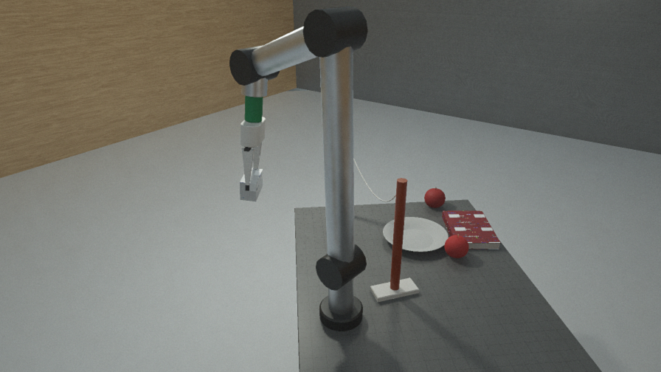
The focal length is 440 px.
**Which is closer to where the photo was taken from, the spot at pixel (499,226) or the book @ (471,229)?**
book @ (471,229)

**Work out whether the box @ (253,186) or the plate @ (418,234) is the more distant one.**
plate

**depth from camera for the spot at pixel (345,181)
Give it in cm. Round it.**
92

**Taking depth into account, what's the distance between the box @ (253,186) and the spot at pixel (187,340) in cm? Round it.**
109

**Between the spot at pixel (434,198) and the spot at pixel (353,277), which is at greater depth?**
spot at pixel (434,198)

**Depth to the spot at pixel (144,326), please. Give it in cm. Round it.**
198

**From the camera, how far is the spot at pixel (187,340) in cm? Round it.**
190

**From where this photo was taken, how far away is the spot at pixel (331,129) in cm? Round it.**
87

